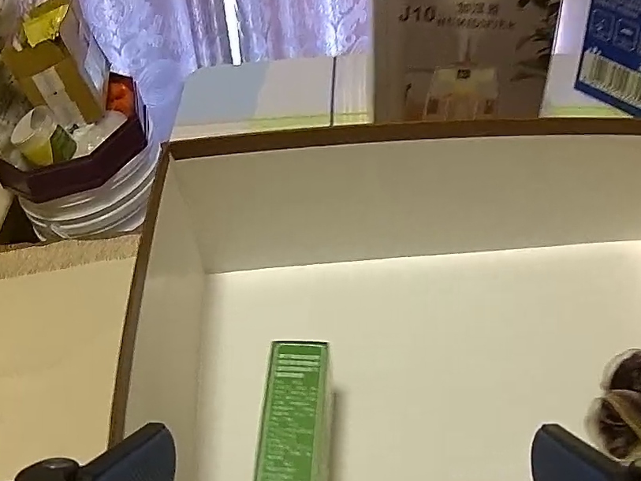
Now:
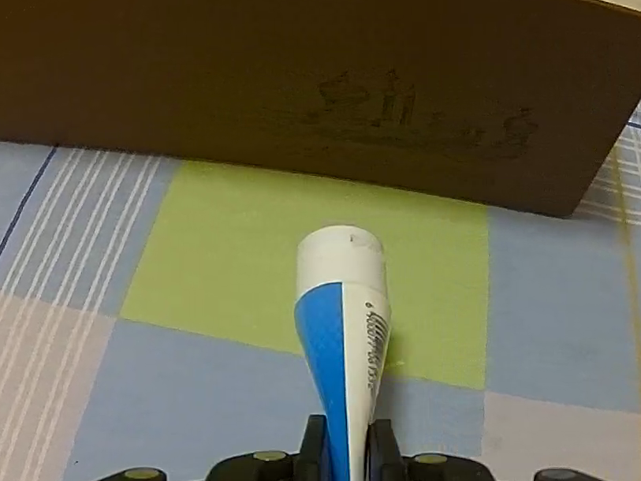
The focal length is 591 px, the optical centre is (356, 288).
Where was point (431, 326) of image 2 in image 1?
out of view
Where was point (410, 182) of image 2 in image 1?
out of view
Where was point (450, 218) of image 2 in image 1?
out of view
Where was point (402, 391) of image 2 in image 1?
out of view
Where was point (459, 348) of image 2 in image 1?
out of view
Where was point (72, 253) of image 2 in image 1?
out of view
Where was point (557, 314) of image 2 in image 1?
out of view
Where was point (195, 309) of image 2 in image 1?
out of view
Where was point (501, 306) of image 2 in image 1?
out of view
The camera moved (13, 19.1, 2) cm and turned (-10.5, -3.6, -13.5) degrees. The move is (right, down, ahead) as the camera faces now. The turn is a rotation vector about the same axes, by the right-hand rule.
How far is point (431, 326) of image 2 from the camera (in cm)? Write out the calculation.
In image 1: out of view, so can't triangulate
Estimated depth ≈ 23.3 cm
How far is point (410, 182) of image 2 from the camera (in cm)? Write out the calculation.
In image 1: out of view, so can't triangulate
Estimated depth ≈ 26.2 cm
